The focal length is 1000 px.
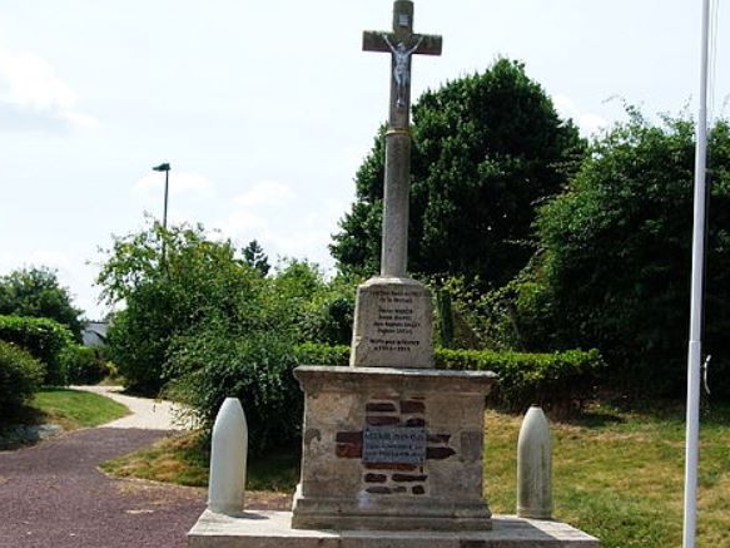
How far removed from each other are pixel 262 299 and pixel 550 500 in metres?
13.8

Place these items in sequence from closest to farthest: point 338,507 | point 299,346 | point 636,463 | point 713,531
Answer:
point 338,507 → point 713,531 → point 636,463 → point 299,346

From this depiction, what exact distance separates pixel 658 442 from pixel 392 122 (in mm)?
7291

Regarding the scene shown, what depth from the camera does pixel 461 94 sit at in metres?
28.9

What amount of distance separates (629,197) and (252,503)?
8.72 m

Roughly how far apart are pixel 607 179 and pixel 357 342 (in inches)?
386

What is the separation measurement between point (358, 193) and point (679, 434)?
18.1m

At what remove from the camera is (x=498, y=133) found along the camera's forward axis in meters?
27.8

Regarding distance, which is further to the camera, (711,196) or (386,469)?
(711,196)

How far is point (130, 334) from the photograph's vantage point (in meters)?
29.8

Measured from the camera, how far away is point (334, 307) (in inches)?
809

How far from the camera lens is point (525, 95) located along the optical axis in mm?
28275

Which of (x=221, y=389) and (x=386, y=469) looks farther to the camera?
(x=221, y=389)

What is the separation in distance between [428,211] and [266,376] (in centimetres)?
1413

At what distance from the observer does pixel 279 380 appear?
14.3 meters

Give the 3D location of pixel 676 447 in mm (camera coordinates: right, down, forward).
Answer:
(4311, 2395, 13588)

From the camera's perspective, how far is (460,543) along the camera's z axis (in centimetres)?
786

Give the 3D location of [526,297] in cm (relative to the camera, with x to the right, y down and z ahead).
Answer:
(301, 44, 1852)

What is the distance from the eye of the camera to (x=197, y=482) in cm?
1353

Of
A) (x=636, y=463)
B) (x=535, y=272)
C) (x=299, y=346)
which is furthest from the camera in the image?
(x=535, y=272)

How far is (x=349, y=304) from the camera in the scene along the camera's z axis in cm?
2040

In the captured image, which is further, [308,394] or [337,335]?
[337,335]

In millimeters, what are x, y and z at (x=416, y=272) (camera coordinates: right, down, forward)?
(1426, -35, 27733)
